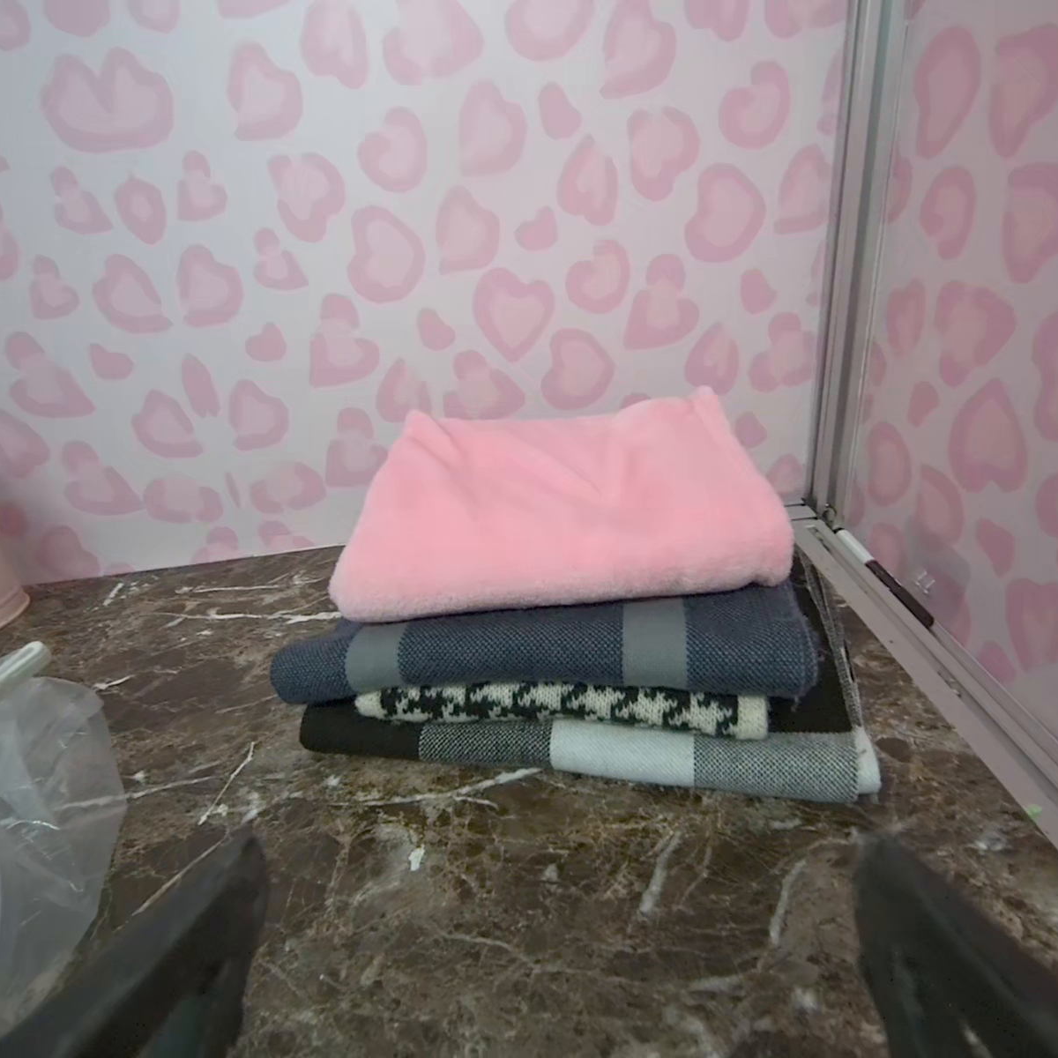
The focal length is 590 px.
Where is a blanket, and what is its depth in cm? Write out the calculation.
Location: (512, 512)
Edges: (358, 520), (767, 482)
Span in the image = sqrt((767 - 358)^2 + (520 - 482)^2) = 411 px
True span: about 22.6 cm
Depth = focal length * true span / span in the image = 590 * 22.6 / 411 = 32.4 cm
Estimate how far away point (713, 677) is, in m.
0.281
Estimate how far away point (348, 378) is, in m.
0.567
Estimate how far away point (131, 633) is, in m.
0.497
